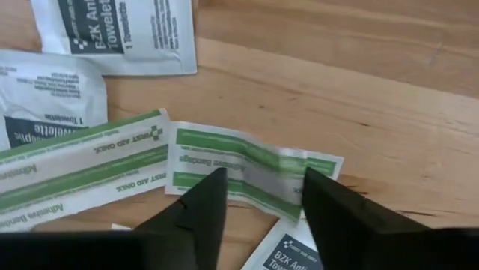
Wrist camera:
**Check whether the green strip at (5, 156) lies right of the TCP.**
No

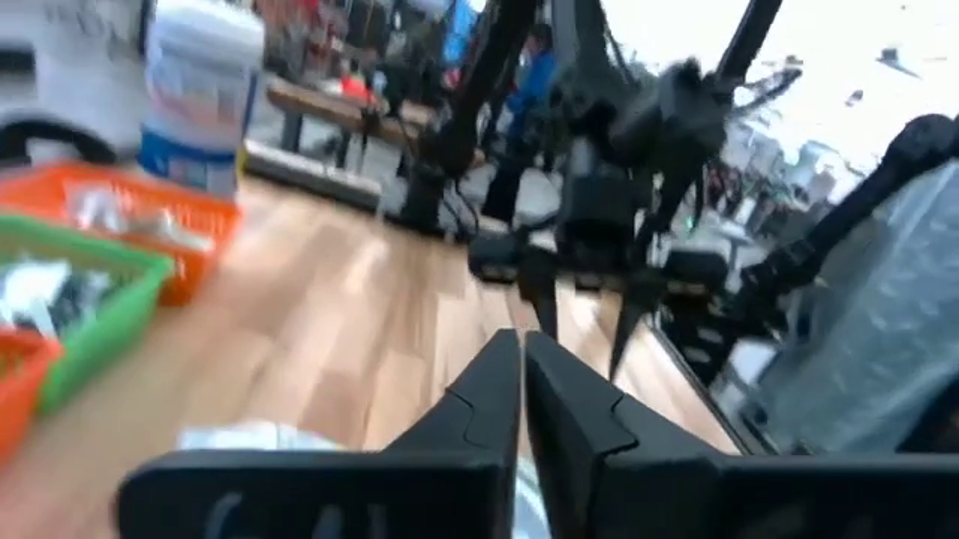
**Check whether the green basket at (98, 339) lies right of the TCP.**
No

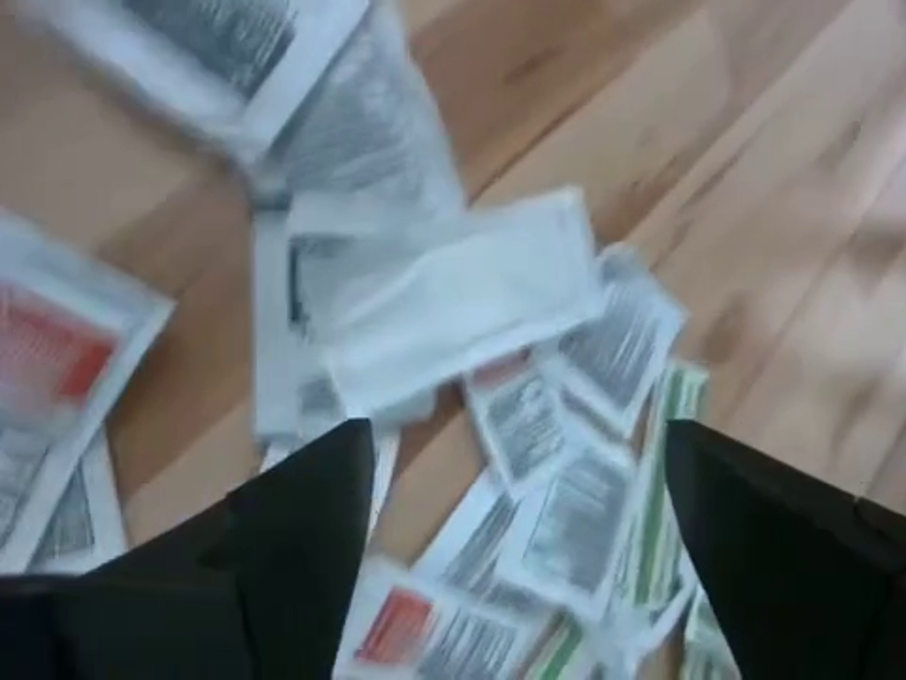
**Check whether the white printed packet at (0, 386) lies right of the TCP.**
No

